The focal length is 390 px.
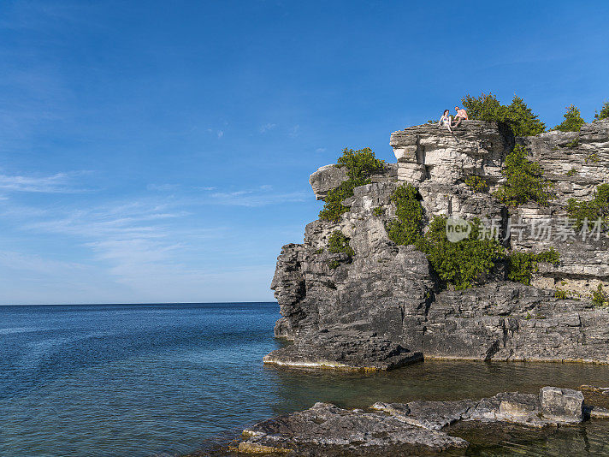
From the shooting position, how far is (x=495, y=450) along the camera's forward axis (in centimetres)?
1286

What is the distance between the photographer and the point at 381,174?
4194 cm

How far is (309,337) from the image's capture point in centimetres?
2866

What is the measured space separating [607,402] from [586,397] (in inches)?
32.7

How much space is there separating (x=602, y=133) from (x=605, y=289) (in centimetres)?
1293

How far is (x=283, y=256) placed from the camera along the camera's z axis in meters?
43.4

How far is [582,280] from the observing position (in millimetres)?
32392

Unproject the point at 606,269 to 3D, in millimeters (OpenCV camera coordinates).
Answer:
(23376, 3151, 31188)

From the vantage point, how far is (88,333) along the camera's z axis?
61285mm

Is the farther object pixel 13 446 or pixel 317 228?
pixel 317 228

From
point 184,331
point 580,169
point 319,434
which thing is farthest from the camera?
point 184,331

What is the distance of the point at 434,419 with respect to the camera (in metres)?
15.2

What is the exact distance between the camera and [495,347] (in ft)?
91.0

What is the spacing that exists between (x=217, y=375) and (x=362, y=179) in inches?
962

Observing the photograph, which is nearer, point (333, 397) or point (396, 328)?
point (333, 397)

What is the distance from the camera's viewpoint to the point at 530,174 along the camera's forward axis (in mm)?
35183

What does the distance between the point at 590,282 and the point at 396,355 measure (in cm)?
1787

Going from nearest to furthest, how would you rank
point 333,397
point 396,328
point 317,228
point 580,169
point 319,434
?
point 319,434 → point 333,397 → point 396,328 → point 580,169 → point 317,228

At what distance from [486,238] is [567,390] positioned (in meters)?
18.6

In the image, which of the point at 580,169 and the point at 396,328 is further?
the point at 580,169

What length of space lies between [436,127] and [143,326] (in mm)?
65588

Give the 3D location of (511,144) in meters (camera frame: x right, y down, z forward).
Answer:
(18.92, -7.72, 36.72)

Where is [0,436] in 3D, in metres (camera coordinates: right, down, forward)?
(-12.25, 8.36, 15.52)
